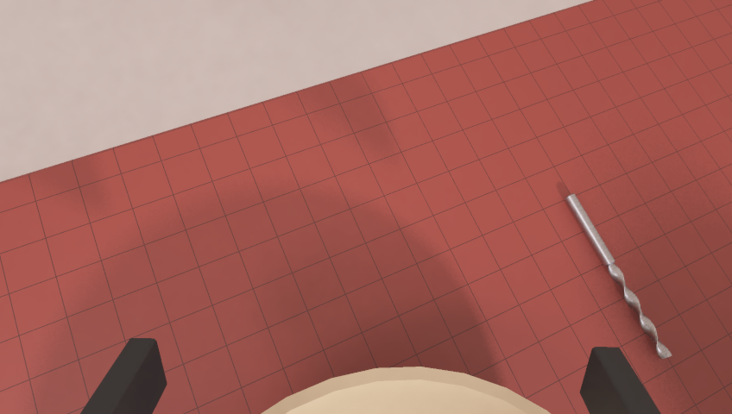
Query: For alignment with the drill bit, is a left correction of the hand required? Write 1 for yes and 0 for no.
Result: 0
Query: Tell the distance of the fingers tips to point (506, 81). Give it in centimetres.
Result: 13.5 cm
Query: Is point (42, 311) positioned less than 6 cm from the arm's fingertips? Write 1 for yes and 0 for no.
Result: 0
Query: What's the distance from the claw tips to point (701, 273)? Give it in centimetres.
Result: 14.2 cm
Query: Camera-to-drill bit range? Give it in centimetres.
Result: 17.1 cm
